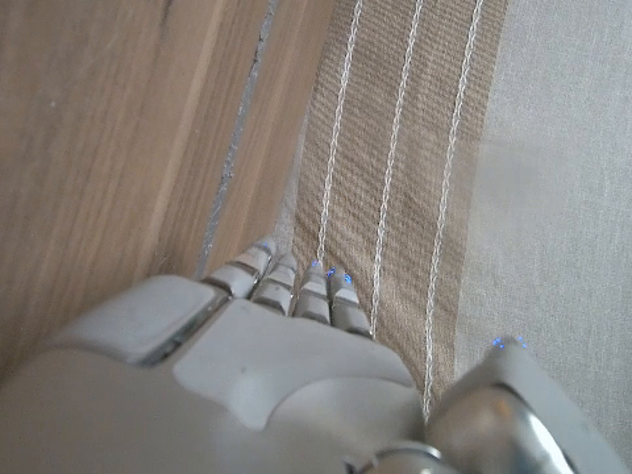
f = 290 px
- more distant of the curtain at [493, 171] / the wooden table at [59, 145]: The curtain.
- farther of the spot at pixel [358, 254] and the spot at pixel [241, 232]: The spot at pixel [358, 254].
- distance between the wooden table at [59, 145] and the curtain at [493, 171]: 0.56 meters.
